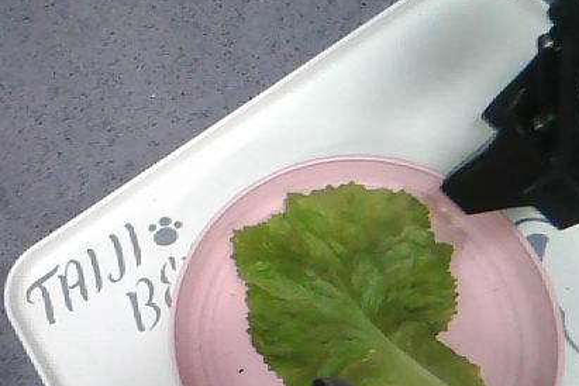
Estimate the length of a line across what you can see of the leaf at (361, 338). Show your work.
Actual size ~ 10.3 cm
Edge pixels: (276, 371), (455, 303)
Size in pixels = sqrt((455 - 276)**2 + (371 - 303)**2) = 191 px
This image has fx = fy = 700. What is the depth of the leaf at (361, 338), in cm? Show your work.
Distance = focal length * actual size / size in pixels = 700 * 10.3 / 191 = 37.7 cm
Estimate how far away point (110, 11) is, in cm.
50.7
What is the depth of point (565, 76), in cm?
26.9
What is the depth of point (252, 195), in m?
0.428
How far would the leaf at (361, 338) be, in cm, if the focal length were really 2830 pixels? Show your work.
Distance = focal length * actual size / size in pixels = 2830 * 10.3 / 191 = 152.6 cm
